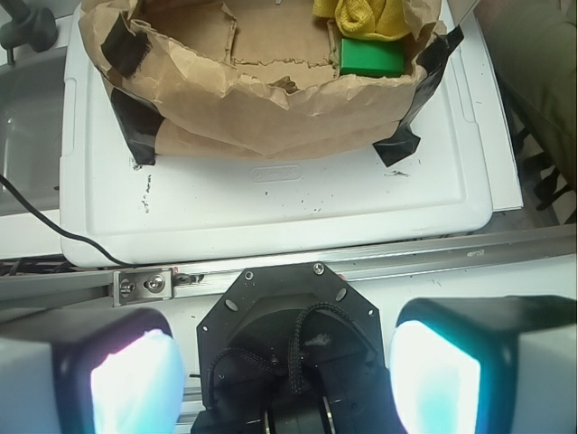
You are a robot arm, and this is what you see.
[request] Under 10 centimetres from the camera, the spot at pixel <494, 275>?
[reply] no
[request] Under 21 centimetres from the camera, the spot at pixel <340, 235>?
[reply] no
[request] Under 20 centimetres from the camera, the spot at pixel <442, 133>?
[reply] no
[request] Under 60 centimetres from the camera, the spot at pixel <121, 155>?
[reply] yes
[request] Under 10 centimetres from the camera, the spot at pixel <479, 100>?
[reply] no
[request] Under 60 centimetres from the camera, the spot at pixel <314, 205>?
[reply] yes
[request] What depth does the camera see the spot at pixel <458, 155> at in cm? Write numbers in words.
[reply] twenty-nine centimetres
